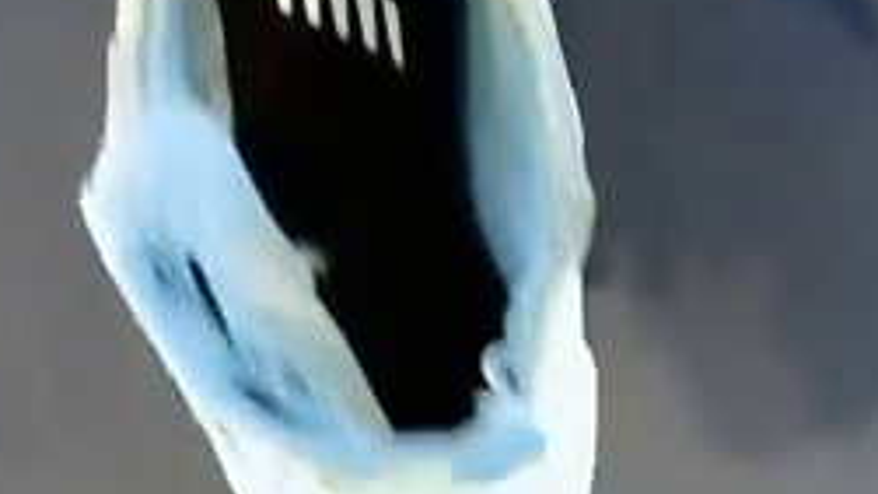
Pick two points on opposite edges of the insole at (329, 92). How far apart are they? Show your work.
Physical size ≈ 5.7 cm
Opposite edges: (233, 103), (462, 78)
Size in pixels = √((462 - 233)² + (103 - 78)²) = 230 px
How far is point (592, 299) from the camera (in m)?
0.22
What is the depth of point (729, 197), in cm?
20.8
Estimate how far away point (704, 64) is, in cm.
19.9
